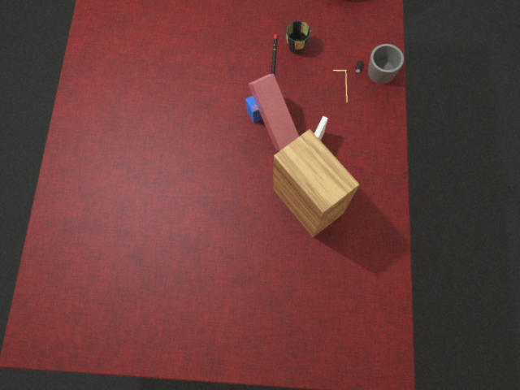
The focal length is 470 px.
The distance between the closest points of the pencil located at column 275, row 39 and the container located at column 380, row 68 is 19.3 centimeters.
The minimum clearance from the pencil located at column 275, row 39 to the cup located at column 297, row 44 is 2.5 centimeters.
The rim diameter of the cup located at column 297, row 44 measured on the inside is 4.7 centimeters.
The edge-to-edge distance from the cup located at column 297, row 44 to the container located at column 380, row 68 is 12.8 centimeters.
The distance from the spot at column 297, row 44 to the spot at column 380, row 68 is 17.2 centimeters.
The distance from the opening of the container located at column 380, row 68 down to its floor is 4.5 centimeters.
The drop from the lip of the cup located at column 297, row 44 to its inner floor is 5.0 centimeters.
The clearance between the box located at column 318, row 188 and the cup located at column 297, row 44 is 24.7 centimeters.
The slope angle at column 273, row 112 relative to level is 33 degrees.
